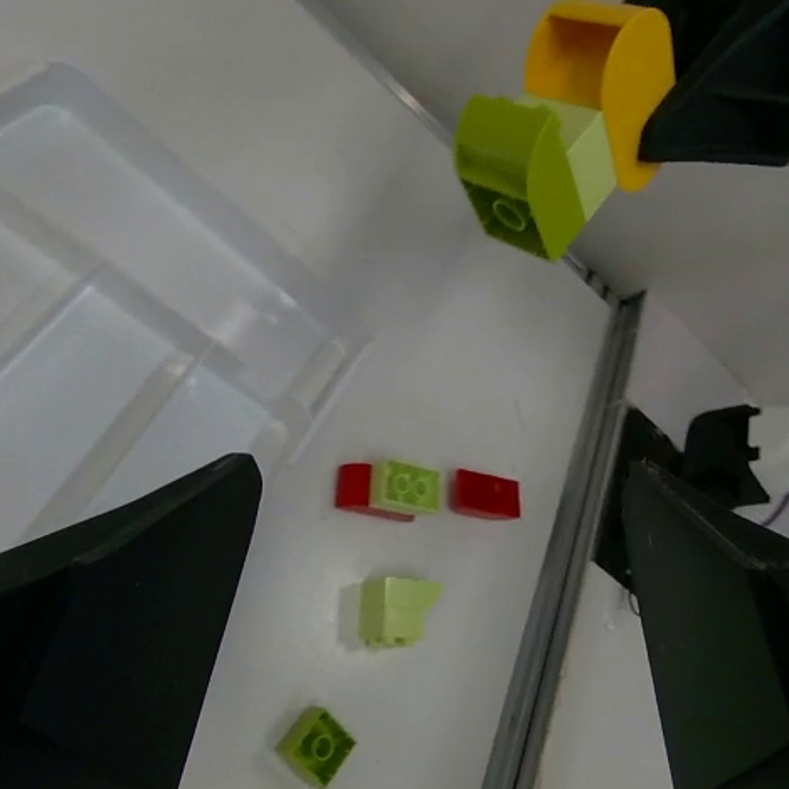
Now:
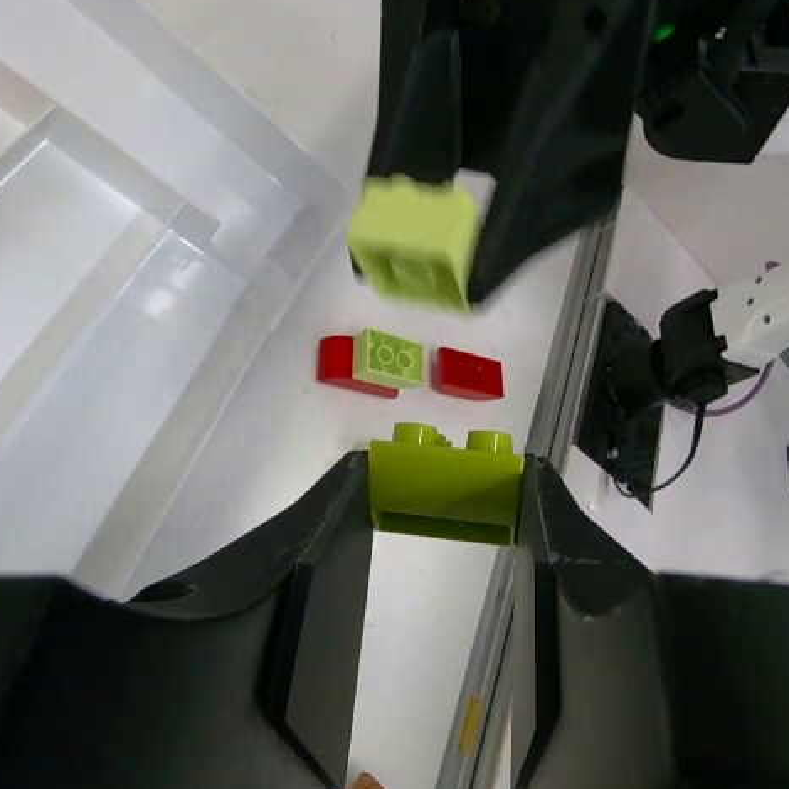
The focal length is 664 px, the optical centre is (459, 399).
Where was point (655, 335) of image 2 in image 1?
[679, 445]
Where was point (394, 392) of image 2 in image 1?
[410, 518]
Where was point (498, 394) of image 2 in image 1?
[515, 514]
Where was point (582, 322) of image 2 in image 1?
[603, 430]
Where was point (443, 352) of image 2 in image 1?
[460, 474]
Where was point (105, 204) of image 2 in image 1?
[141, 345]
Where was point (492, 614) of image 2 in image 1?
[504, 745]
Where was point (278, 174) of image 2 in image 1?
[305, 305]
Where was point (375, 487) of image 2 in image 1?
moved
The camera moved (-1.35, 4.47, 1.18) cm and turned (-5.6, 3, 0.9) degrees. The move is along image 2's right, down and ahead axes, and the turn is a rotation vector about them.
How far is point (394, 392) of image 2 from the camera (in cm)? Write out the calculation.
In image 1: (410, 518)
Lens distortion: small
Without the rotation = (410, 518) rotated by (5.6, -3, -0.9) degrees = (377, 453)
Disparity in y = 453 - 392 = 61 px
Pixels from centre = 453 - 399 = 54 px
Depth = (focal length · move down - pixels from centre · move ahead) / disparity = (664 · 4.47 - 54 · 1.18) / 61 = (2968.08 - 63.72) / 61 = 2904.36 / 61 = 47.6 cm
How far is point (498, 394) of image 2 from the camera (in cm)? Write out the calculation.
In image 1: (515, 514)
Lens distortion: small
Without the rotation = (515, 514) rotated by (5.6, -3, -0.9) degrees = (481, 447)
Disparity in y = 447 - 394 = 53 px
Pixels from centre = 447 - 399 = 48 px
Depth = (focal length · move down - pixels from centre · move ahead) / disparity = (664 · 4.47 - 48 · 1.18) / 53 = (2968.08 - 56.64) / 53 = 2911.44 / 53 = 54.9 cm
